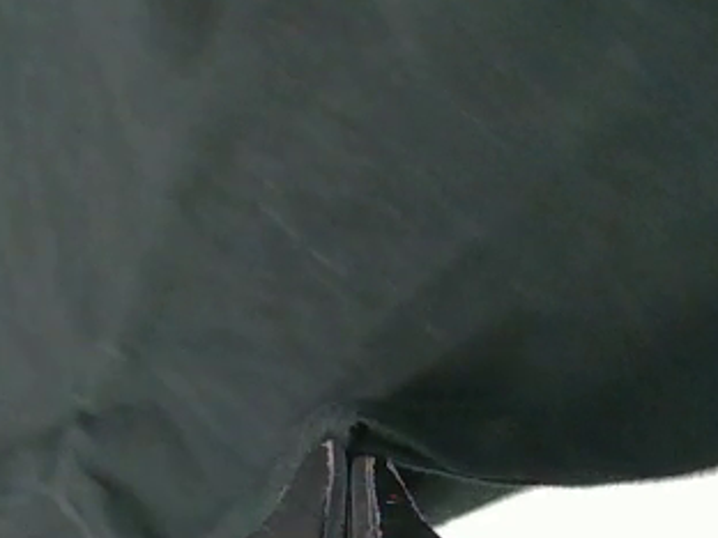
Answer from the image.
The z-distance from the camera to the spot at (x=576, y=318) is 6.0 in.
Between the spot at (x=171, y=113) and the spot at (x=677, y=297), the object deeper in the scene is the spot at (x=171, y=113).
Relative to the camera, the spot at (x=650, y=95) sits at a depth of 5.4 in.
Of the spot at (x=171, y=451) and the spot at (x=42, y=348), nearest the camera position is the spot at (x=171, y=451).
The range from the camera to the spot at (x=528, y=316) is 6.3 in.
